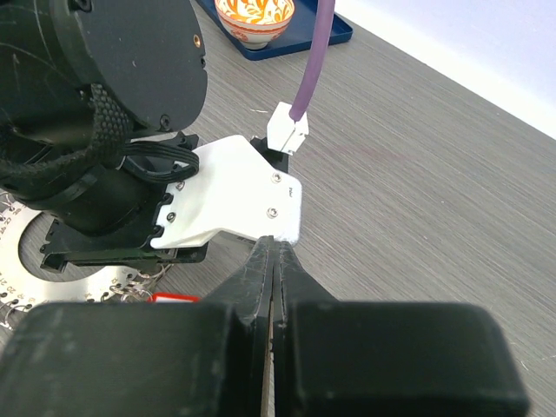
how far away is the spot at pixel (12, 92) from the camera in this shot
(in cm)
10 cm
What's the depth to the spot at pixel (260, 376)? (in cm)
6 cm
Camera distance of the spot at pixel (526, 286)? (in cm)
35 cm
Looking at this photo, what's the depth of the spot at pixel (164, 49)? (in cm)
12 cm
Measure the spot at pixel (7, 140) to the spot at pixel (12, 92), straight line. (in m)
0.03 m
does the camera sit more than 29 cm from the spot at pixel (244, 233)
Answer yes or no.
No
